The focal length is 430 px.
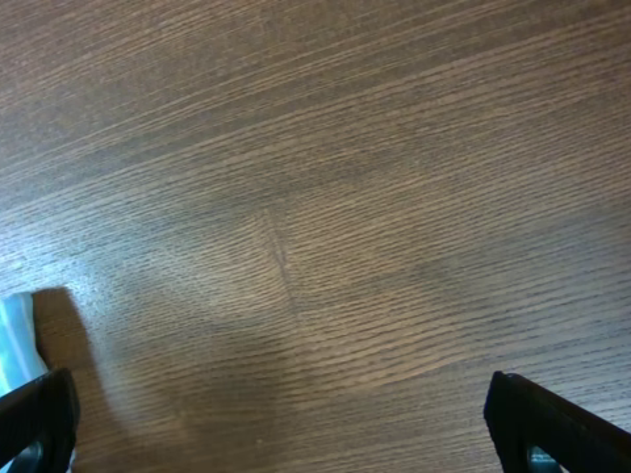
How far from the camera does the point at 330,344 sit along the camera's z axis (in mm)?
215

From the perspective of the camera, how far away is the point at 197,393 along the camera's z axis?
22.2cm

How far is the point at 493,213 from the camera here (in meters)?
0.208

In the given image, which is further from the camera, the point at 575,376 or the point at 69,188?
the point at 69,188

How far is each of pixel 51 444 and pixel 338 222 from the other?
156 mm

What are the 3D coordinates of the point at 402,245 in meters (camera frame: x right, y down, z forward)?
(0.043, 0.004, 0.212)

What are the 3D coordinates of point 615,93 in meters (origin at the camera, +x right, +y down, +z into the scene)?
(0.138, -0.066, 0.202)

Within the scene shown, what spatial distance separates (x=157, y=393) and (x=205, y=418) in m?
0.030

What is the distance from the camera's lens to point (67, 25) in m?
0.234

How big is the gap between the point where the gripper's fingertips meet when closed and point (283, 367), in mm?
127

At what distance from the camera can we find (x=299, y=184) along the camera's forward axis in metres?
0.218

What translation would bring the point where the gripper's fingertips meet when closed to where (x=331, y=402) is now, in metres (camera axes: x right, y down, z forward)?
(0.014, 0.049, 0.120)

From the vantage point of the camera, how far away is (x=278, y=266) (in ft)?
0.717

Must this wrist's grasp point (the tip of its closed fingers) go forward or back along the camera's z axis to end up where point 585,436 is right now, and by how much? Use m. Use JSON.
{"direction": "back", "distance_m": 0.026}

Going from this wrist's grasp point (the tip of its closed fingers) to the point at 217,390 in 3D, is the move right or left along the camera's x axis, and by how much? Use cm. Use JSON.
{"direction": "left", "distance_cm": 4.6}

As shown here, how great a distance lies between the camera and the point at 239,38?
222 mm

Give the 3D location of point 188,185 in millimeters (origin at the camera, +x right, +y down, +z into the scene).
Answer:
(-68, -27, 224)

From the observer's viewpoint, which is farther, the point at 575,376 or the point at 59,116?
the point at 59,116

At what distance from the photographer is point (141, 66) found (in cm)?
22.8

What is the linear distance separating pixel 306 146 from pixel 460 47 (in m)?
0.088

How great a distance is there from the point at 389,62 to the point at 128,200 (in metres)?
0.155

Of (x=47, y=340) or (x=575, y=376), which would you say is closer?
(x=575, y=376)

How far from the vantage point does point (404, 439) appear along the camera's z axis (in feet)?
0.691

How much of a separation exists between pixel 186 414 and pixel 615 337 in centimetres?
21.3

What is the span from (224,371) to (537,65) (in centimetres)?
21.6
